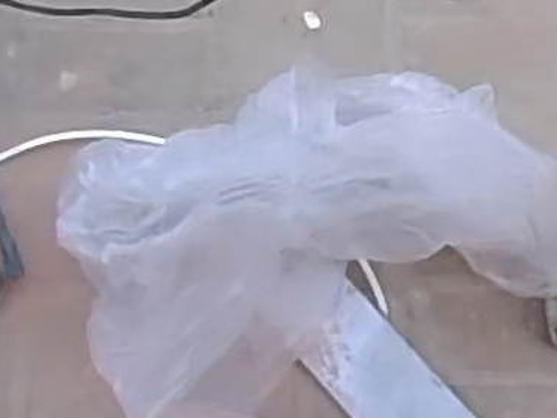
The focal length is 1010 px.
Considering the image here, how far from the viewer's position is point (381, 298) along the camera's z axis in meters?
1.120

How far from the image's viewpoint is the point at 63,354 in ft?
3.576

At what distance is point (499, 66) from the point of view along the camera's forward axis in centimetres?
120.6

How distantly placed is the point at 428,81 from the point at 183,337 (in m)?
0.402

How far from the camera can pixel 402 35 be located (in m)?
1.207

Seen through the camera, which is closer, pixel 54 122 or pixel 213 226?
pixel 213 226

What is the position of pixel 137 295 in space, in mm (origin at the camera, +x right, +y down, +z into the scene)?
(-144, 88, 1019)

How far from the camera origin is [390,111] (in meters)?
1.096

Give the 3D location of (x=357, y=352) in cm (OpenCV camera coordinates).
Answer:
(8.7, 16.0, 111.1)

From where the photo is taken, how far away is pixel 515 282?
110.8 centimetres

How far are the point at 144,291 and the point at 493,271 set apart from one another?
1.260 ft

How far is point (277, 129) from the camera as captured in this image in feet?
3.091

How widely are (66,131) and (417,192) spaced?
0.417 m

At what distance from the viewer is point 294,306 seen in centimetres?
111.9

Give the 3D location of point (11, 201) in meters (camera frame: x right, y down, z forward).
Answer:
(-0.303, -0.008, 1.137)

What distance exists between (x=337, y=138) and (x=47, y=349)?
1.278ft

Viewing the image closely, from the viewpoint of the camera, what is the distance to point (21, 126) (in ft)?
3.833

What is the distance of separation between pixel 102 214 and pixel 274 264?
204mm

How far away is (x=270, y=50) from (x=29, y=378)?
1.530 ft

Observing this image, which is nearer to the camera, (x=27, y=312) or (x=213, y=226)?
(x=213, y=226)
